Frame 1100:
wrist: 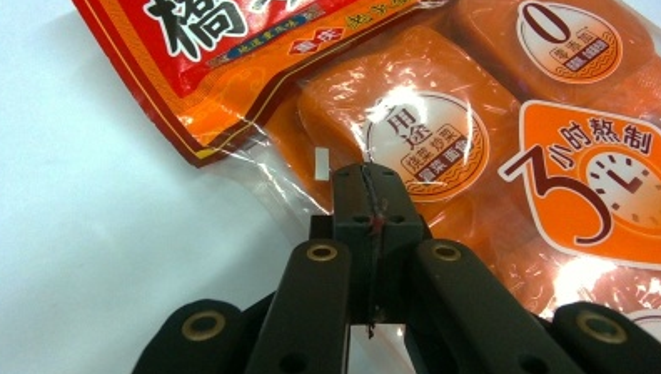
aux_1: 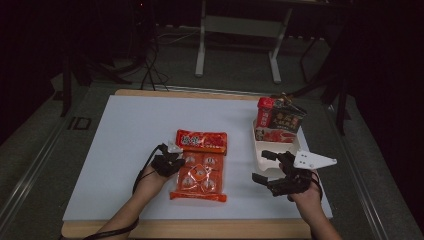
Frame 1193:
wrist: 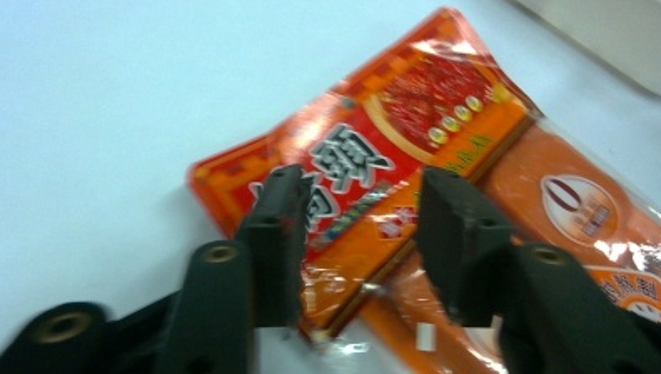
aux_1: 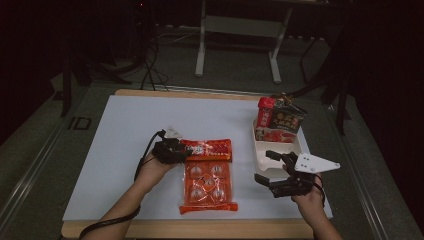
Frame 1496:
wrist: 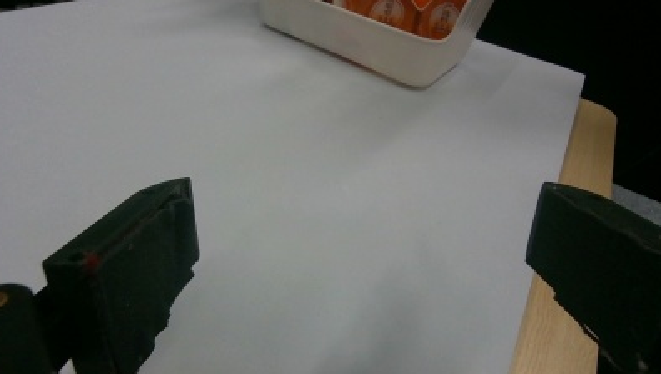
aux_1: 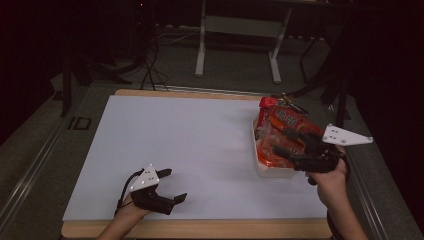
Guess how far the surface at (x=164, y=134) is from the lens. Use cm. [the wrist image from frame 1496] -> 24.8 centimetres
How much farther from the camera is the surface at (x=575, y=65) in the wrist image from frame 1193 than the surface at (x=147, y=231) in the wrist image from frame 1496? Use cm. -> 17.8 centimetres
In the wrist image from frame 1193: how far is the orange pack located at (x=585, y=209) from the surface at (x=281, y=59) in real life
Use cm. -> 17.7 centimetres
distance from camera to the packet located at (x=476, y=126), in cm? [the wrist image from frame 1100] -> 9.4 centimetres
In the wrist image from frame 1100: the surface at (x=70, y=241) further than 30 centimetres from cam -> Nope
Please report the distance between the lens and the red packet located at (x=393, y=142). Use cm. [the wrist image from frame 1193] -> 17.7 centimetres
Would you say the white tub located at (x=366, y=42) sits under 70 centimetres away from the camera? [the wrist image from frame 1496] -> Yep
